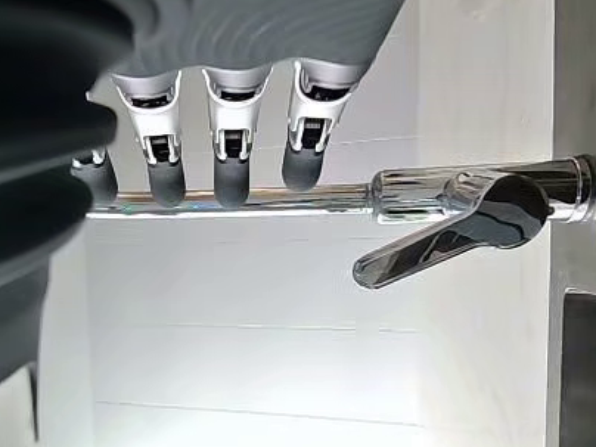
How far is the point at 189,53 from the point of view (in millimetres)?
93

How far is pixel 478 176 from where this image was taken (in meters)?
0.29

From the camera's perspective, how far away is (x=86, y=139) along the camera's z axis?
6.3 cm

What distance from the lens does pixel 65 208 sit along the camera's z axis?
0.06m

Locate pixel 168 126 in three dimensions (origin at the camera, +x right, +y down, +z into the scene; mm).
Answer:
(-49, -37, 175)

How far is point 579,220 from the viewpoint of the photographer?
342 millimetres

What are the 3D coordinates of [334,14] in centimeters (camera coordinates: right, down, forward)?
(0.6, -3.8, 9.0)

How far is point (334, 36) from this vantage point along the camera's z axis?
0.317ft

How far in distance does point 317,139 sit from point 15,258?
0.12 meters

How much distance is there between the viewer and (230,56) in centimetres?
9.6

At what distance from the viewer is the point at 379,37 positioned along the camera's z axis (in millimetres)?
106

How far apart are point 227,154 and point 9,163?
0.426 ft

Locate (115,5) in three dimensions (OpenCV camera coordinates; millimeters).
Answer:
(-25, -30, 62)

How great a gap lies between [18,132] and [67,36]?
0.01 m

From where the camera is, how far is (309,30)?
0.09 metres

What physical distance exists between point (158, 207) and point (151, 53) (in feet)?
0.58
